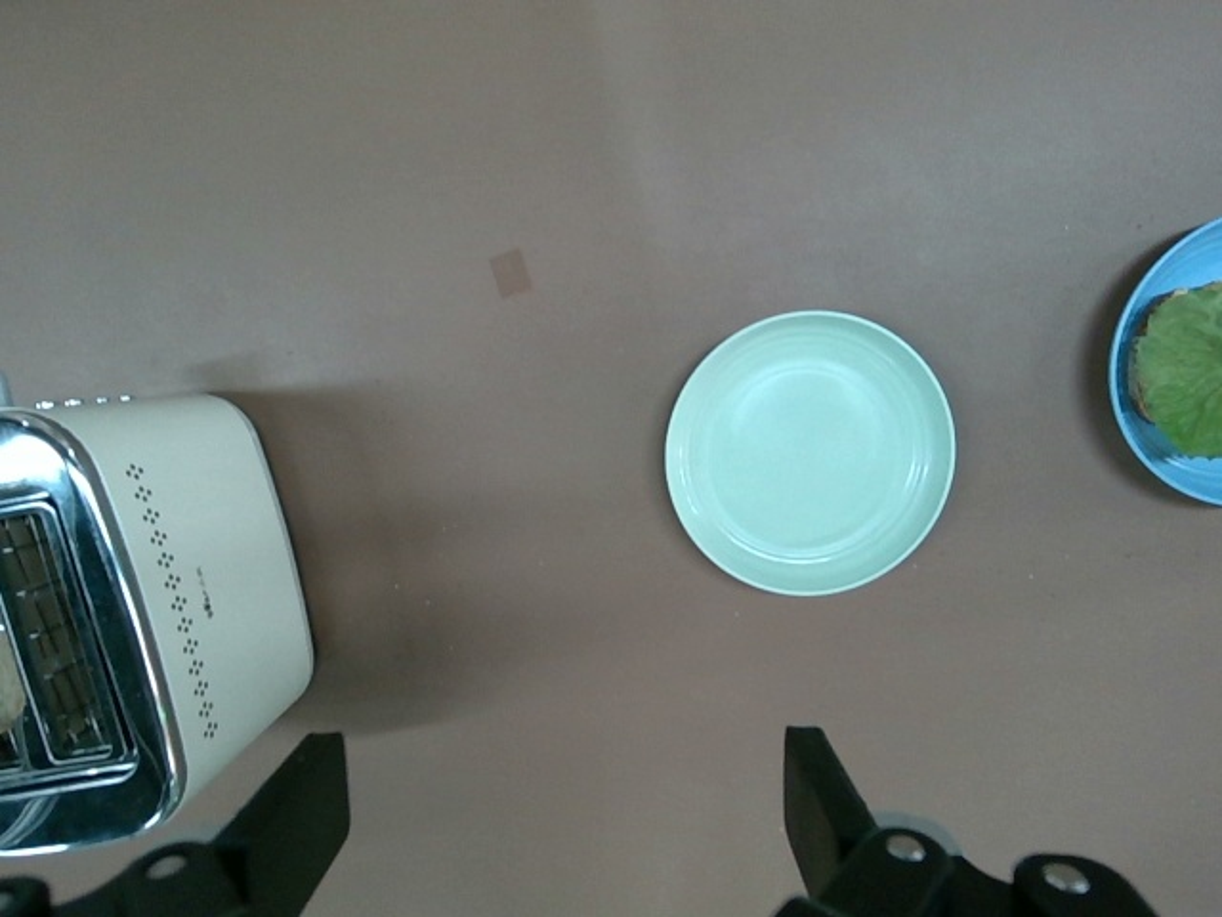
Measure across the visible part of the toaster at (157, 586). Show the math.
True span ≈ 25.5 cm
Edge pixels: (157, 398), (157, 824)
Span in the image = 824 − 398 = 426 px
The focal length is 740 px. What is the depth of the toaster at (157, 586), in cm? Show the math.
Depth = focal length × true span ÷ span in the image = 740 × 25.5 ÷ 426 = 44.3 cm
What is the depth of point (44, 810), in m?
0.416
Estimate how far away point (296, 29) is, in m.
0.513
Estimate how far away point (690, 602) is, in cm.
56.0
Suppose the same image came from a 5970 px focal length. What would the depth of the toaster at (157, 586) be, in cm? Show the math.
Depth = focal length × true span ÷ span in the image = 5970 × 25.5 ÷ 426 = 357.4 cm
